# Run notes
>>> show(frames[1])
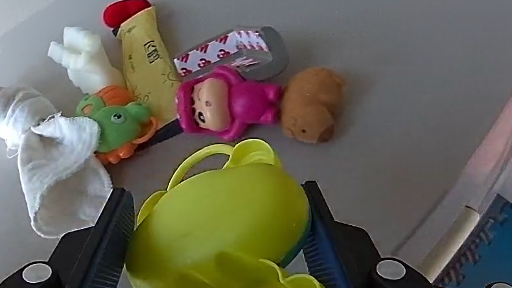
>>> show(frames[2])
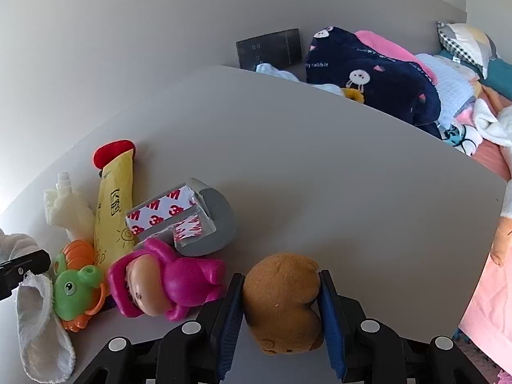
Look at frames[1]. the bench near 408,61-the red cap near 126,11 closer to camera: The bench.
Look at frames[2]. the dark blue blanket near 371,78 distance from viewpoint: 38 cm.
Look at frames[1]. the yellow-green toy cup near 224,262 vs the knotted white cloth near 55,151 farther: The knotted white cloth.
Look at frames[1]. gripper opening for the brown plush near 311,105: 4 cm.
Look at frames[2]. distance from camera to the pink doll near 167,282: 11 cm.
